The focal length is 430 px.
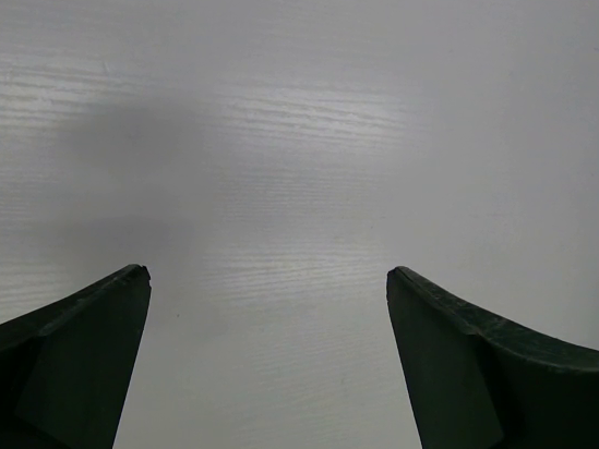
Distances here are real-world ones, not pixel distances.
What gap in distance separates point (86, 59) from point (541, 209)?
1.168ft

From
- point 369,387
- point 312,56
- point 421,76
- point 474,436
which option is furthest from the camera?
point 369,387

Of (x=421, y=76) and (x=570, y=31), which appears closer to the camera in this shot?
(x=421, y=76)

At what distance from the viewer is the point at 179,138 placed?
0.760ft

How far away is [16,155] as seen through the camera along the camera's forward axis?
0.201 metres

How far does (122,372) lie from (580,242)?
0.415 metres

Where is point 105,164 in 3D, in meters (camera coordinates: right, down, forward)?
(-0.101, -0.032, 0.219)

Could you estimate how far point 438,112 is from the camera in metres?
0.300

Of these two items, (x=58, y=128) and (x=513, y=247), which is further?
(x=513, y=247)

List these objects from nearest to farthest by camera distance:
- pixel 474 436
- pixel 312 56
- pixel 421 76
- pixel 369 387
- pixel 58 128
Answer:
pixel 474 436 → pixel 58 128 → pixel 312 56 → pixel 421 76 → pixel 369 387

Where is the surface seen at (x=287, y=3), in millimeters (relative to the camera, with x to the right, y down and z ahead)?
(-7, -125, 241)

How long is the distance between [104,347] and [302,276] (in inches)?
7.05

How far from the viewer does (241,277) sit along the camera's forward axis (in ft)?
0.866

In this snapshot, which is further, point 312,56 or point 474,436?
point 312,56

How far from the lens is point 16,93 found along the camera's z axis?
0.644 feet

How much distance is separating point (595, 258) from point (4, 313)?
0.478 meters

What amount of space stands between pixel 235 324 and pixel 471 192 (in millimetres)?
202

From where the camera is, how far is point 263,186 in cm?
25.8

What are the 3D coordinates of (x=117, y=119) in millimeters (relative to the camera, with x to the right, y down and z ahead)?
(-94, -54, 217)

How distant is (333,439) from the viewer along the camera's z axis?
1.060ft

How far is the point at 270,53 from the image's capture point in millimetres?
243

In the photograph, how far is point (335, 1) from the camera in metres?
0.252

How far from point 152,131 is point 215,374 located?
155 mm
